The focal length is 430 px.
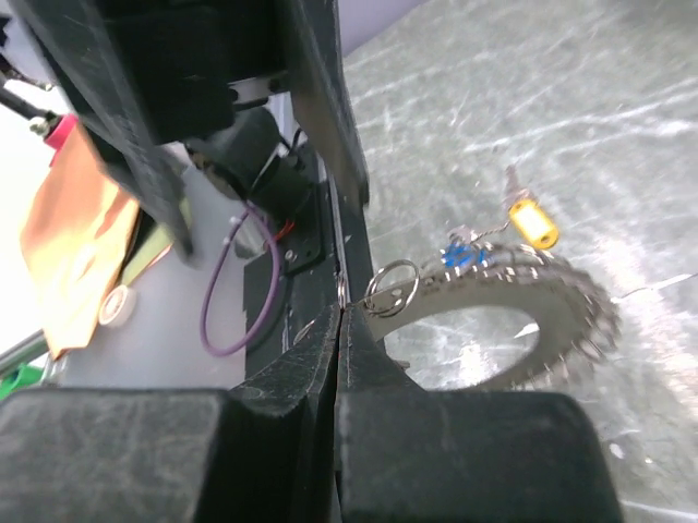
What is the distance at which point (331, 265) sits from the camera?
0.44m

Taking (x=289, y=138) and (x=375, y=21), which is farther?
(x=375, y=21)

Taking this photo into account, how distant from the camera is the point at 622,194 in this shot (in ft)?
1.01

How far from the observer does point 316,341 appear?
106mm

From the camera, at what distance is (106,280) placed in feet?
2.19

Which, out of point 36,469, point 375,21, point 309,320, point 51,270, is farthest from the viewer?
point 51,270

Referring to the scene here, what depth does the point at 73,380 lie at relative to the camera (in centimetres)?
61.8

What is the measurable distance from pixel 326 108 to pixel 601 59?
1.149 feet

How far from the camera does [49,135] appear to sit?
3.816 ft

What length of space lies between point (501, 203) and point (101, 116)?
1.016 ft

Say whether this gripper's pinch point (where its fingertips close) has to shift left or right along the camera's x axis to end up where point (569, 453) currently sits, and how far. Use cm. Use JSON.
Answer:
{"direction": "right", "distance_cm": 2.1}

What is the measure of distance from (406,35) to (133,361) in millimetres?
566

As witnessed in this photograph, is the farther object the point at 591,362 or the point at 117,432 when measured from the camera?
the point at 591,362

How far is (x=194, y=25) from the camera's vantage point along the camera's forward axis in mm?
160

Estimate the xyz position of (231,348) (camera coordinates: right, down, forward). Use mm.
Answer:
(-133, 94, 454)

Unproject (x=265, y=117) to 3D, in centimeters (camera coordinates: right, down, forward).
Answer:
(-9.0, -14.0, 42.0)

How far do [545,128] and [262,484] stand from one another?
39.9 cm

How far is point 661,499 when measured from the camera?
0.725 ft

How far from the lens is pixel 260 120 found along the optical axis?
1.366 feet

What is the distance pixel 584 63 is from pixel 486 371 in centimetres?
29.4

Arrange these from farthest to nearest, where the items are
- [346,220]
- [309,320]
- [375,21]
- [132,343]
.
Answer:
[375,21]
[132,343]
[346,220]
[309,320]

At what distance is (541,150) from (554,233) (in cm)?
8.7

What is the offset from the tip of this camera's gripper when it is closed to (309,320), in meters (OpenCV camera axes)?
(-0.041, 0.042, 0.270)

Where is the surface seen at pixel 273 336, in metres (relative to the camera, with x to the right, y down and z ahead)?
(-0.085, 0.077, 0.432)

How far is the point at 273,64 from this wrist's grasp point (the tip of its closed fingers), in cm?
11.7

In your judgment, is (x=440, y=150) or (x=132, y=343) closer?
(x=440, y=150)

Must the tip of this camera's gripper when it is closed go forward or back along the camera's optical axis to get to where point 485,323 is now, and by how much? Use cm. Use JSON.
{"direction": "forward", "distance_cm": 17.2}
